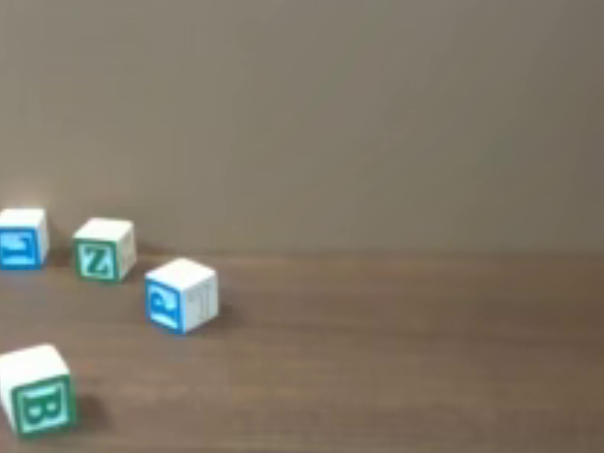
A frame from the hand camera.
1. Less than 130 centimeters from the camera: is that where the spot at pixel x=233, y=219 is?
Yes.
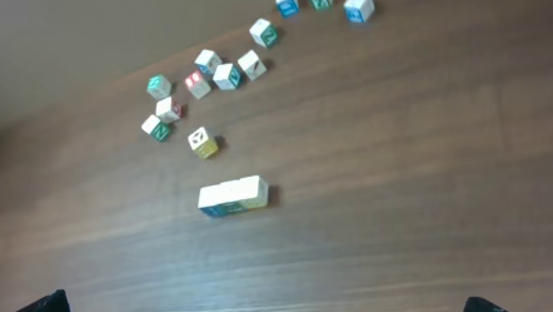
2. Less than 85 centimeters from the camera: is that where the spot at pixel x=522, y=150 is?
Yes.
